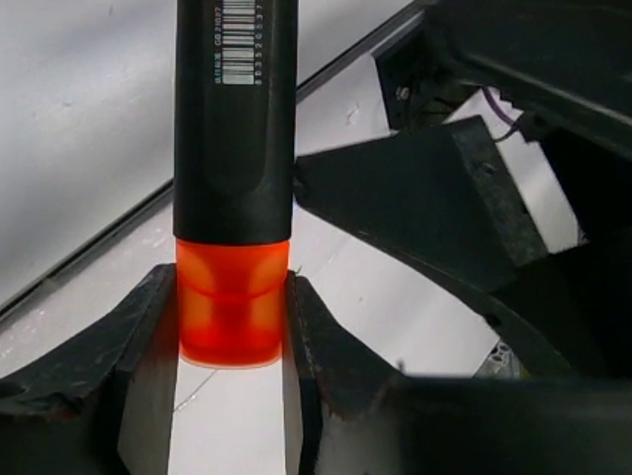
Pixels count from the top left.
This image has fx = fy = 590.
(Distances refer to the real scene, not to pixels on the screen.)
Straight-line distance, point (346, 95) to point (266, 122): 37.2 centimeters.
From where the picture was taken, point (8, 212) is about 30.4 centimeters away.
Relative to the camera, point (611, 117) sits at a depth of 10.4 centimeters.
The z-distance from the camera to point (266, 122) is 12.5 centimeters.
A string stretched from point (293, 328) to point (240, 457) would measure 44.2 centimeters.
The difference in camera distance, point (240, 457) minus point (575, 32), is 40.2 centimeters.
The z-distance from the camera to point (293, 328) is 10.4 centimeters.
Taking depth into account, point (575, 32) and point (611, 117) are 1.6 centimeters apart.
